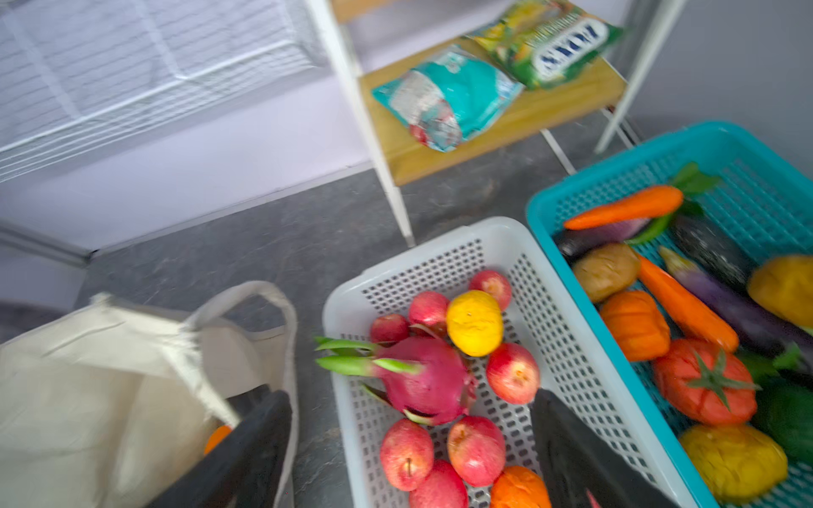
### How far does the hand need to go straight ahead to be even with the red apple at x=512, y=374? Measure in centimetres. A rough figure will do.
16 cm

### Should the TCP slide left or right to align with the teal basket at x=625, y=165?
right

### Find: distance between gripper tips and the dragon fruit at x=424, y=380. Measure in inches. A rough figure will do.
9 in

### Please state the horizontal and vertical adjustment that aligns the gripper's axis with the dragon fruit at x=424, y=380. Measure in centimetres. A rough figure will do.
right 2 cm / down 16 cm

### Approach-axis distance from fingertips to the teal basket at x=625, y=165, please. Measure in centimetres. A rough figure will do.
28 cm

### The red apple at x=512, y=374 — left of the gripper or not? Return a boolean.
false

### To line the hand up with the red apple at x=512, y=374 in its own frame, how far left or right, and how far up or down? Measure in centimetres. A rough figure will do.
right 12 cm / down 17 cm

